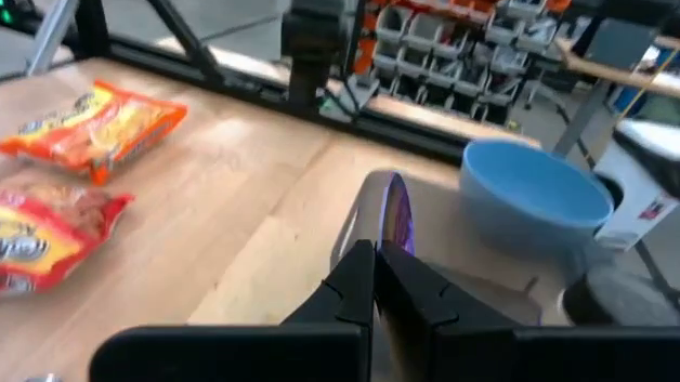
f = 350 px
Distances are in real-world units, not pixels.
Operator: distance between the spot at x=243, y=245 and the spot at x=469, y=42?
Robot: Roughly 1.95 m.
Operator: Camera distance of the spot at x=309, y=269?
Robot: Roughly 0.30 m.
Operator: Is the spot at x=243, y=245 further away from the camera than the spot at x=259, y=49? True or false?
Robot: False.
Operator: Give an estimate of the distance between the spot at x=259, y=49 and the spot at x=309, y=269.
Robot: Roughly 3.24 m.
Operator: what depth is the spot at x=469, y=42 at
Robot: Roughly 1.88 m.
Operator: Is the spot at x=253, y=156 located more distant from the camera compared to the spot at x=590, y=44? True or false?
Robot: False.
